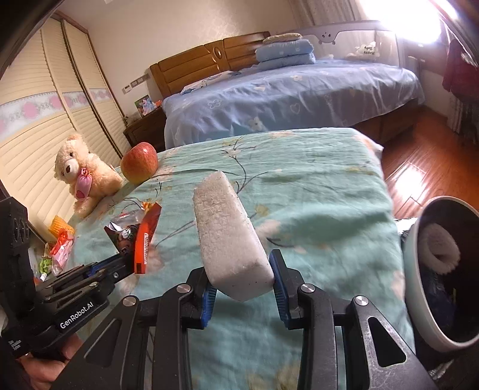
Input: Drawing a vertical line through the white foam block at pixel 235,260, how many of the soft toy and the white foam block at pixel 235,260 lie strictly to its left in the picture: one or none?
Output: one
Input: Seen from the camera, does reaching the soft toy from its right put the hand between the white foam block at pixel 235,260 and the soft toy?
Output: yes
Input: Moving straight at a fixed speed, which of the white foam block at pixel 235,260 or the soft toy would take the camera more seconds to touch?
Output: the soft toy
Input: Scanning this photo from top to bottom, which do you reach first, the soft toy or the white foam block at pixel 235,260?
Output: the soft toy
